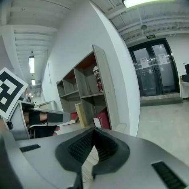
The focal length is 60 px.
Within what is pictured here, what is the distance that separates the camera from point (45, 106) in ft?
4.237

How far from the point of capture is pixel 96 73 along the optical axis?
41.5 cm

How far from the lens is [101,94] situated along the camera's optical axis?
1.181ft

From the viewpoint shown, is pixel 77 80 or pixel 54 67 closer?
pixel 77 80

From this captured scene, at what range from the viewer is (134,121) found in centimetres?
59.5

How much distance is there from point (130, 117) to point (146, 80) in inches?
108.25

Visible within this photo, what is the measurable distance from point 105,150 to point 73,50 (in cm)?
93.3

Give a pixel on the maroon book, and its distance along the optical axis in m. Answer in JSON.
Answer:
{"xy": [103, 117], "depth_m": 0.329}

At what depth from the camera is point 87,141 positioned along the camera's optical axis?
0.080 metres

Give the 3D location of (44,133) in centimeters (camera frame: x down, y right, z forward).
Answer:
(8.8, -11.4, 10.0)

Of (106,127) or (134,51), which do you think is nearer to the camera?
(106,127)

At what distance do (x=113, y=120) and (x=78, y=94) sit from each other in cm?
53.4

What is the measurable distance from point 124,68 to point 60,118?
0.547 metres

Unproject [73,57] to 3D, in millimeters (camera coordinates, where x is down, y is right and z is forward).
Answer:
(-472, -260, 689)

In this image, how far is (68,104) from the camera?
0.993 meters

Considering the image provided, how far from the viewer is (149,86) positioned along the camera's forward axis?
6.939 feet

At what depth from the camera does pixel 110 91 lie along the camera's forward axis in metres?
0.385

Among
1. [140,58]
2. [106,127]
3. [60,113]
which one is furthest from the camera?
[140,58]
